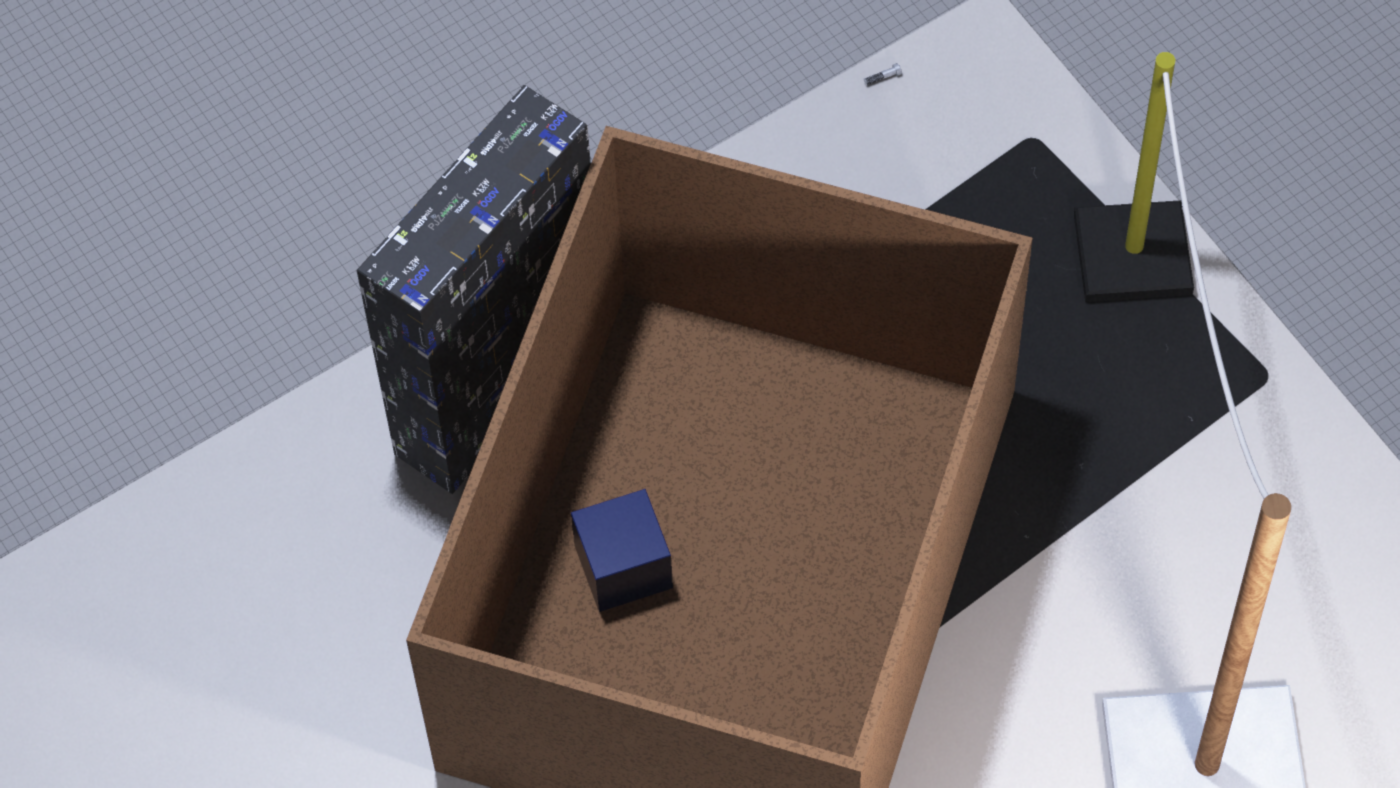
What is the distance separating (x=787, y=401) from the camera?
8.730 feet

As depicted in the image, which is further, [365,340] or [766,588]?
[365,340]

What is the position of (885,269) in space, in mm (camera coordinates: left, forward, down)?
(-128, 2554, -86)

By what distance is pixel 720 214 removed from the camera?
8.396 feet

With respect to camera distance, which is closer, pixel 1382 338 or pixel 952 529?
pixel 952 529

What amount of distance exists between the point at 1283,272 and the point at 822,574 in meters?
1.153

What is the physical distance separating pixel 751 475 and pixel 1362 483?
17.05 inches

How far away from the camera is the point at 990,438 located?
257.2 centimetres

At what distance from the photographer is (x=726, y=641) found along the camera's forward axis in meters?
2.574

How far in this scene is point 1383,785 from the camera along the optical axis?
8.265 feet

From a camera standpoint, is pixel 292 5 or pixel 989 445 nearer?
pixel 989 445

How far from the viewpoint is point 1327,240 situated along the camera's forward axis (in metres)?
3.630

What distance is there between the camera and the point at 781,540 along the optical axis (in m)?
2.610

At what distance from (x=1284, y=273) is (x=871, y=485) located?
1.098m

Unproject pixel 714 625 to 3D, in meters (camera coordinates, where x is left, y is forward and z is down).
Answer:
(-0.010, 2.580, 0.161)

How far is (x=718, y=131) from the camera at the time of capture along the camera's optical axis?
3702 mm

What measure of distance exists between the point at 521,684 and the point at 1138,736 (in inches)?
17.74
